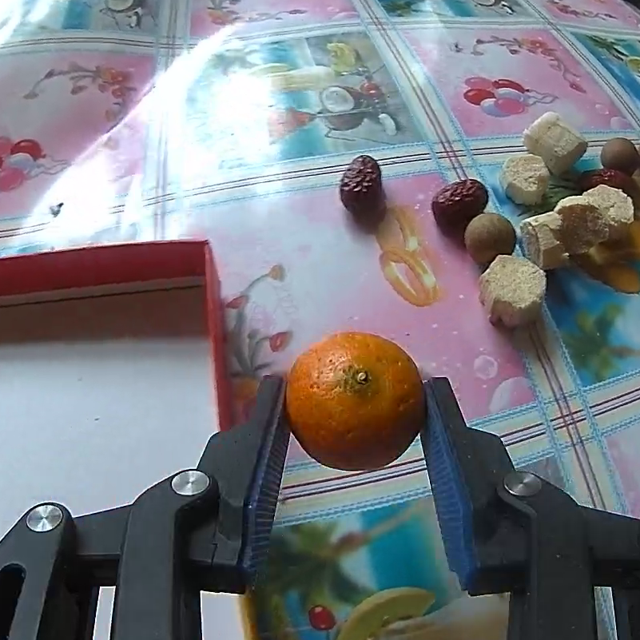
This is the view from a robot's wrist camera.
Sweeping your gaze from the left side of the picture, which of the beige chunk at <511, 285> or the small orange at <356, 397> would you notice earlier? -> The small orange
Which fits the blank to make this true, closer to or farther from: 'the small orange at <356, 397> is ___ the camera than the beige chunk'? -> Closer to
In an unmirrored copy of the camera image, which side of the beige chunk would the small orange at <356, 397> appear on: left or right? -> Left
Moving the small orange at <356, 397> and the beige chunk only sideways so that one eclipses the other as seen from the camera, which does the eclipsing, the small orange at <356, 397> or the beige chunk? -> The small orange
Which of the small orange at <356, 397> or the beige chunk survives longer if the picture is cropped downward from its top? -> The small orange
